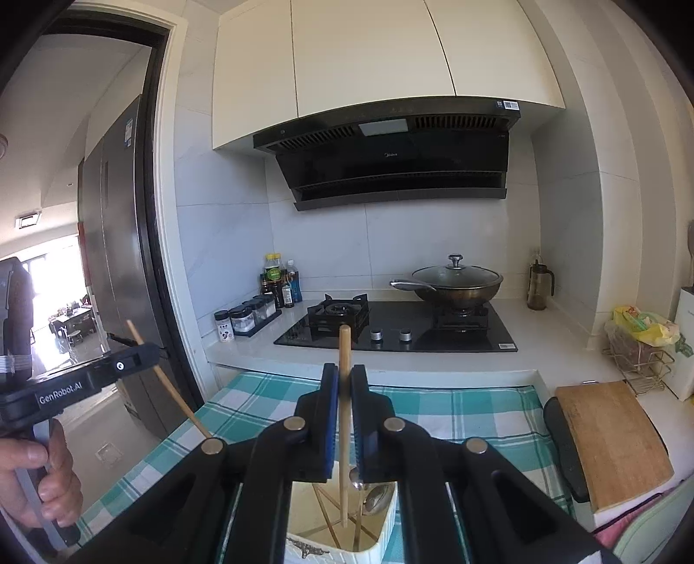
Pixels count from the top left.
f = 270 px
- measured depth of the spoon at <376, 497> (centimetres): 27
- greater camera distance (the surface at <440, 289>, the holder at <386, 527>): surface at <440, 289>
- the surface at <446, 285> or the surface at <339, 157> farther away: surface at <339, 157>
- distance from camera to the surface at <412, 77> (centimetres): 55
- depth to the surface at <212, 286> (centimetres): 88
- the surface at <465, 362> depth value (centimetres): 61
- the surface at <242, 255> depth value (centimetres): 104
- the surface at <242, 255> / the holder at <386, 527> distance (centimetres): 104
